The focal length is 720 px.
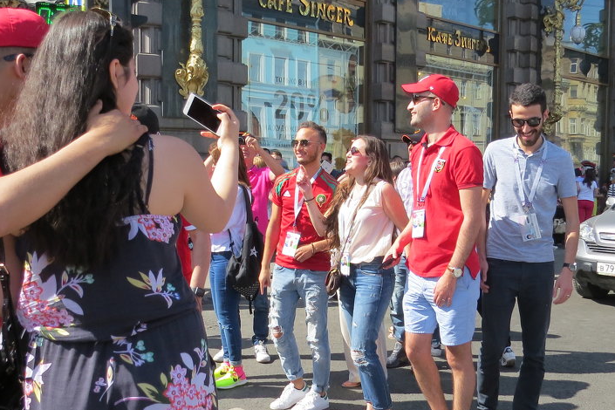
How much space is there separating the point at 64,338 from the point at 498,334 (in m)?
3.00

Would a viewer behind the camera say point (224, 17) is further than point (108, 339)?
Yes

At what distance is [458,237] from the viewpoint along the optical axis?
3.84 m

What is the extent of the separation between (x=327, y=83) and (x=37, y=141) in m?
13.3

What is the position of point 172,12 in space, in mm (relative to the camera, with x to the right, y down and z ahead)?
(-2171, -3095, 11632)

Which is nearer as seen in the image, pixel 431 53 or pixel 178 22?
pixel 178 22

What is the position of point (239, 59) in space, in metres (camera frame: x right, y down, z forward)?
(-1.17, -2.52, 12.48)

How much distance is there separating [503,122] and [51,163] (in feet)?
57.8

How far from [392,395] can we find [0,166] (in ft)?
13.3

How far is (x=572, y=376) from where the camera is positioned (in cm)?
579

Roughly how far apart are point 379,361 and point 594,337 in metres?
3.78

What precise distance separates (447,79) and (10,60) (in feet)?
9.00

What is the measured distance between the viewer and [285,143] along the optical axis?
13.8 m

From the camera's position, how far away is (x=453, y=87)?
13.8 ft

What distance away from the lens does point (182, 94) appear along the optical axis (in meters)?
11.7

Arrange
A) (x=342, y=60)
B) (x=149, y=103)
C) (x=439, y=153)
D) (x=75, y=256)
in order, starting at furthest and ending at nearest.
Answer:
(x=342, y=60)
(x=149, y=103)
(x=439, y=153)
(x=75, y=256)

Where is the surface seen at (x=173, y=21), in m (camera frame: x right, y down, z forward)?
(-2.16, -2.96, 11.65)

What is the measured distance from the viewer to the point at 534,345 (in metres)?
4.14

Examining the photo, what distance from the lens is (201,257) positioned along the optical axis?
4316mm

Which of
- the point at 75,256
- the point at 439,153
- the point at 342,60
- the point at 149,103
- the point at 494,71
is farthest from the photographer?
the point at 494,71

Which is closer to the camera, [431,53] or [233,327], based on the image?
[233,327]

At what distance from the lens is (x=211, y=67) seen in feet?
39.5

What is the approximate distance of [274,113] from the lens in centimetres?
1374
